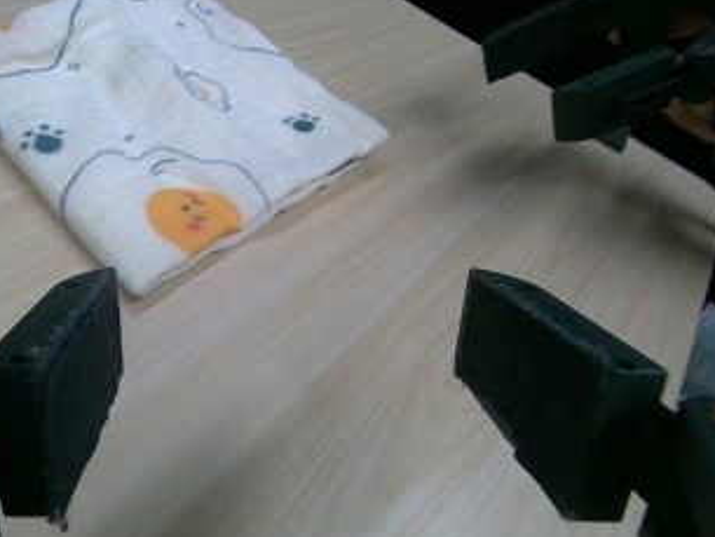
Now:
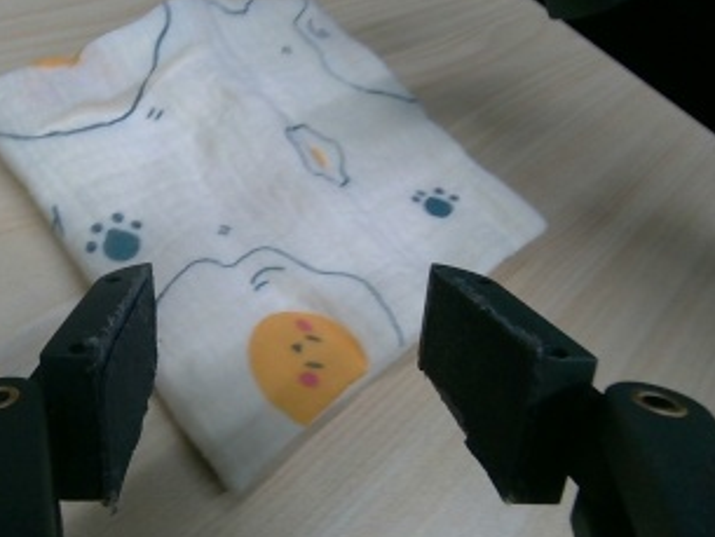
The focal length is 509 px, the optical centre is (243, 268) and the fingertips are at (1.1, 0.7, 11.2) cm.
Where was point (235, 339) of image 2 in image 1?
[136, 199]
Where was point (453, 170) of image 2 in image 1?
[316, 101]
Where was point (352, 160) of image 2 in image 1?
[233, 95]
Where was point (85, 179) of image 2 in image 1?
[18, 104]
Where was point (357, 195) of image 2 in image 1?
[235, 116]
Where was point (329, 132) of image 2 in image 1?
[213, 77]
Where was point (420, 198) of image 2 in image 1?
[290, 121]
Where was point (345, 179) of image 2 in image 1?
[227, 106]
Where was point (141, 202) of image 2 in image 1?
[63, 118]
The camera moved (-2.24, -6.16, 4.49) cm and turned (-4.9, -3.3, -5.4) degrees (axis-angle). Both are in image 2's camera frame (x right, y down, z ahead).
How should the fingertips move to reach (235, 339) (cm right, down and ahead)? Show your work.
Same point in image 1: (136, 199)
Lens distortion: small
Corrected for the turn = (136, 199) rotated by (4.9, 3.3, 5.4) degrees = (174, 147)
Shift in y = 147 − 339 = -192 px
Pixels from centre = 147 − 268 = -121 px
Depth = (focal length × move down − pixels from centre × move ahead) ÷ shift = (509 × (-6.16) − (-121) × 4.49) ÷ (-192) = (-3135.44 − (-543.29)) ÷ (-192) = -2592.15 ÷ (-192) = 13.5 cm
Right of the camera = (x − centre x) × depth ÷ focal length = (235 − 243) × 13.5 ÷ 509 = -0.2 cm
Down from the camera = (y − centre y) × depth ÷ focal length = (339 − 268) × 13.5 ÷ 509 = 1.9 cm
From the fingertips = (right, down, depth) − fingertips = (-0.2, 1.9, 13.5) − (1.1, 0.7, 11.2) = (-1.3, 1.2, 2.3) cm
Would the fingertips close on that exact spot? no
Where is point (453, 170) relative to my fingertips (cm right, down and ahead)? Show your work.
Same point in image 1: (316, 101)
Lens distortion: small
Corrected for the turn = (316, 101) rotated by (4.9, 3.3, 5.4) degrees = (367, 59)
Shift in y = 59 − 170 = -111 px
Pixels from centre = 59 − 268 = -209 px
Depth = (focal length × move down − pixels from centre × move ahead) ÷ shift = (509 × (-6.16) − (-209) × 4.49) ÷ (-111) = (-3135.44 − (-938.41)) ÷ (-111) = -2197.03 ÷ (-111) = 19.8 cm
Right of the camera = (x − centre x) × depth ÷ focal length = (453 − 243) × 19.8 ÷ 509 = 8.2 cm
Down from the camera = (y − centre y) × depth ÷ focal length = (170 − 268) × 19.8 ÷ 509 = -3.8 cm
From the fingertips = (right, down, depth) − fingertips = (8.2, -3.8, 19.8) − (1.1, 0.7, 11.2) = (7.1, -4.5, 8.6) cm
Would the fingertips close on that exact spot? no
